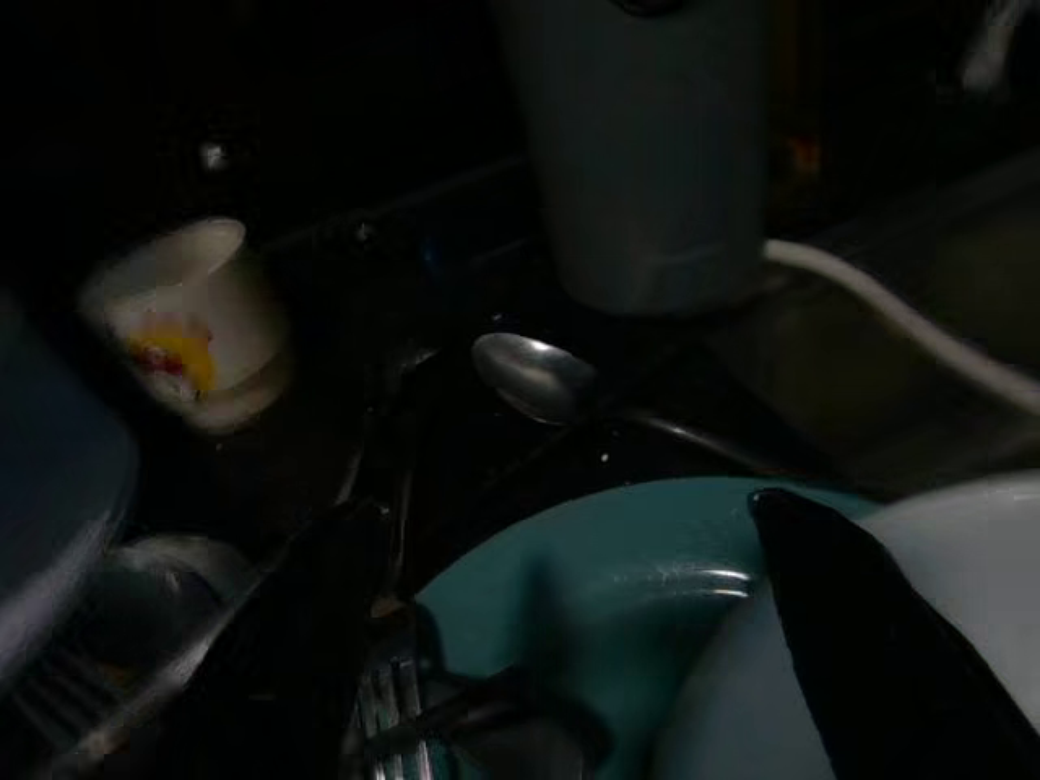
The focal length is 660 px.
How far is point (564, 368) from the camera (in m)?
0.299
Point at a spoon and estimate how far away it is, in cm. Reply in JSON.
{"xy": [537, 379], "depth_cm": 29.5}
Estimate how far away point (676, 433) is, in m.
0.267
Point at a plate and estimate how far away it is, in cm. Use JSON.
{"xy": [618, 587], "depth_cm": 21.6}
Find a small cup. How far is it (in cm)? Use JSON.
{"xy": [187, 325], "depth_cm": 30.4}
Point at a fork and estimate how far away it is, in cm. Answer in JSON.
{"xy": [392, 707], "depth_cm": 18.2}
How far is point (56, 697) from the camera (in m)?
0.223
